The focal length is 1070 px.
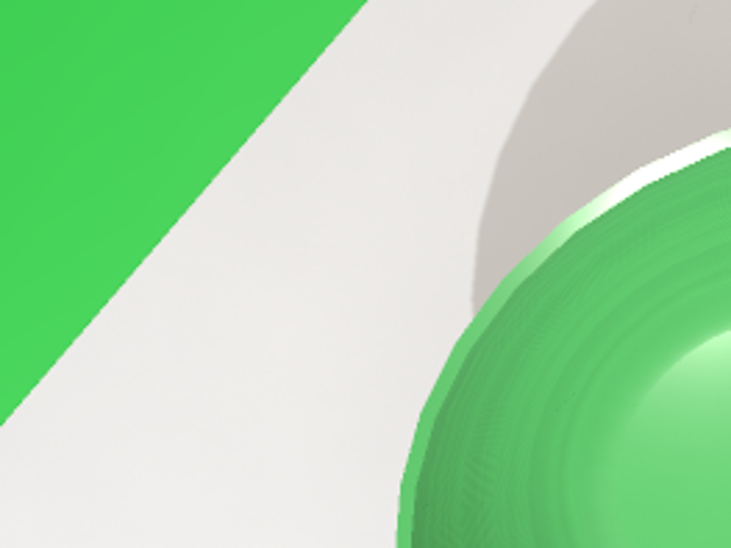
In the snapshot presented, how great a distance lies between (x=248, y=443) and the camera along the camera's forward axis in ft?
0.801

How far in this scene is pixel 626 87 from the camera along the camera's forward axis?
0.218 metres

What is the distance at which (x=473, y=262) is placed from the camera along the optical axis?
0.230 metres

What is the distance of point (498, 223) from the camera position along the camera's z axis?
8.95 inches
